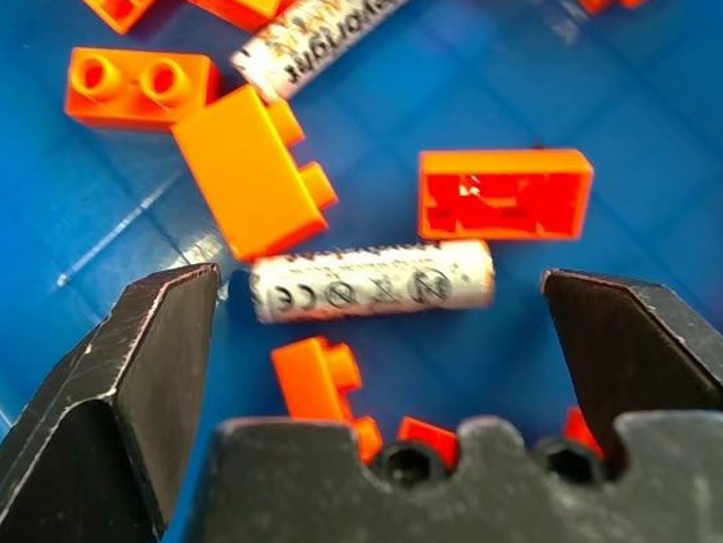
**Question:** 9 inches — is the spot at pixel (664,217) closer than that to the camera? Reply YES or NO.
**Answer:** YES

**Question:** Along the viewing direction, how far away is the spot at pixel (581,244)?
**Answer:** Approximately 11.5 centimetres

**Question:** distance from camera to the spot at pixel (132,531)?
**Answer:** Approximately 6.6 centimetres

